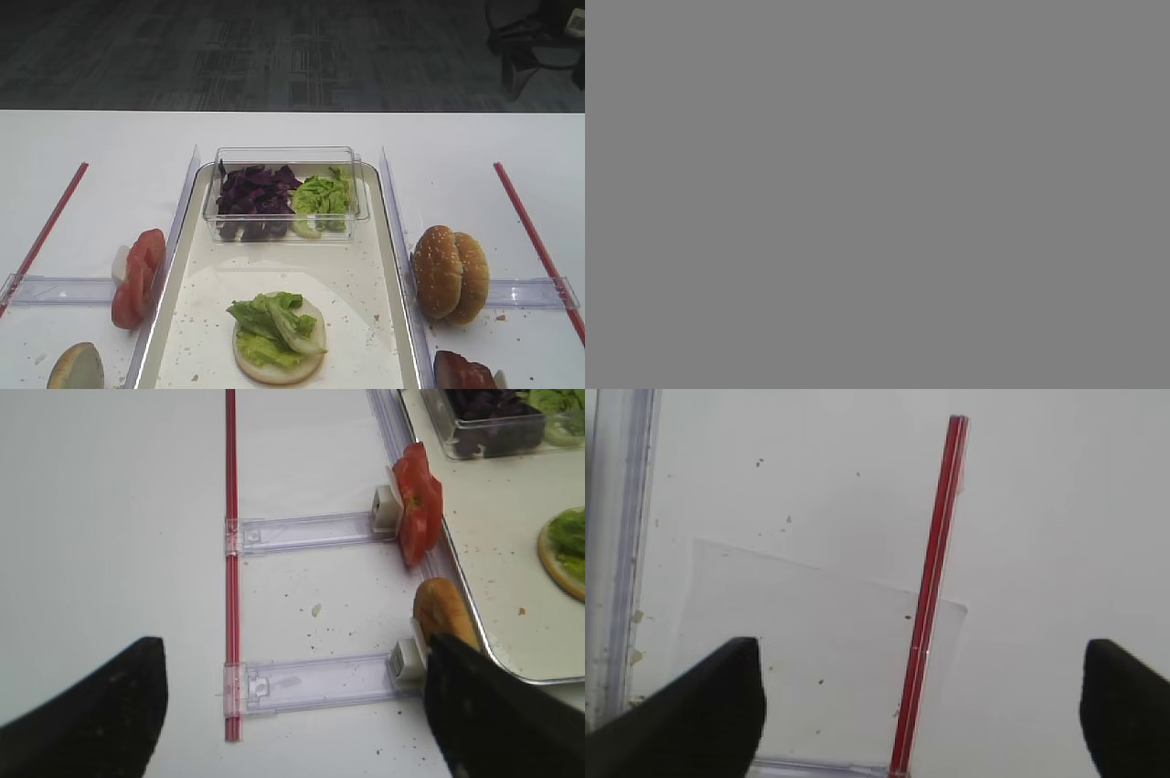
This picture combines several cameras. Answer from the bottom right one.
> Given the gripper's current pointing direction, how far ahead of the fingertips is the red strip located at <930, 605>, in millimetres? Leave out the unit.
164
